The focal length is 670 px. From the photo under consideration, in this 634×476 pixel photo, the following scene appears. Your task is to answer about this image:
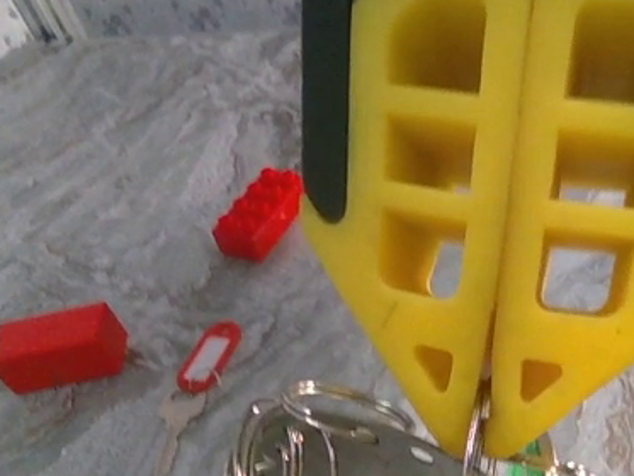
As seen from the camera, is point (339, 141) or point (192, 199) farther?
point (192, 199)

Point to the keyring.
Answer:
(469, 464)

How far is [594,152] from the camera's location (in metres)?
0.073

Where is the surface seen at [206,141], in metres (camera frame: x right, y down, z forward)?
(-0.083, -0.073, 0.538)

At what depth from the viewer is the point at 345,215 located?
8.2cm

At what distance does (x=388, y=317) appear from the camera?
8.3 cm

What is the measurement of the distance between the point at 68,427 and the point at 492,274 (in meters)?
0.332

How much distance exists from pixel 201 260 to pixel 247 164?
99mm

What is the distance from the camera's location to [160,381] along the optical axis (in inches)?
14.38

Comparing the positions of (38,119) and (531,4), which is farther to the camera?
(38,119)

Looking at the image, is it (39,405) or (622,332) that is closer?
(622,332)

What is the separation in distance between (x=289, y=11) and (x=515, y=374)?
72.1cm

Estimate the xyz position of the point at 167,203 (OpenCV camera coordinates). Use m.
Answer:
(-0.103, -0.024, 0.490)

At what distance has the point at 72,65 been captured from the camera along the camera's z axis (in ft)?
2.327

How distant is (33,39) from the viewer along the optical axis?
2.763 ft

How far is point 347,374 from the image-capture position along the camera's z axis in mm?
337

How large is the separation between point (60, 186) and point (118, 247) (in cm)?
10.7

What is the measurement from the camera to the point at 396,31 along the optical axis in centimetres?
7.5
